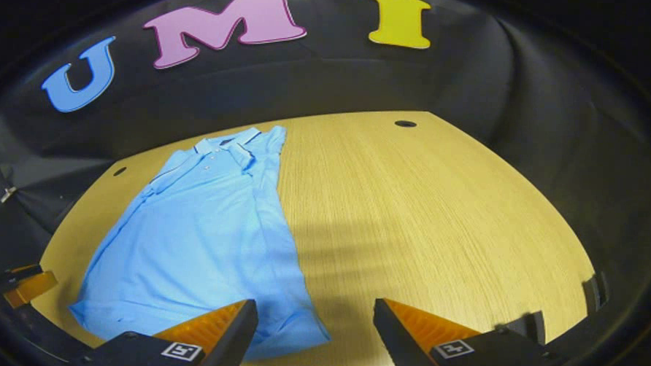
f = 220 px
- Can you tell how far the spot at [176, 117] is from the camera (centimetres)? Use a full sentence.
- From where the picture was taken, the spot at [176, 117] is about 55.4 centimetres away.
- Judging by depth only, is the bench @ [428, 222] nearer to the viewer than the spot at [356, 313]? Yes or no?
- no
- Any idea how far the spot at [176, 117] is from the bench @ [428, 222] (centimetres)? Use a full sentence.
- The 3D distance between the spot at [176, 117] and the bench @ [428, 222] comes to 74.4 centimetres.
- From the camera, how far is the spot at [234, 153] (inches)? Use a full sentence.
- The distance between the lens and the spot at [234, 153] is 18.3 inches.
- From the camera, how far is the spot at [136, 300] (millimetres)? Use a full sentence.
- The depth of the spot at [136, 300] is 150 millimetres.
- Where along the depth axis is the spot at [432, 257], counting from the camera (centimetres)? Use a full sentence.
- Along the camera's viewing axis, the spot at [432, 257] is 20.7 centimetres out.
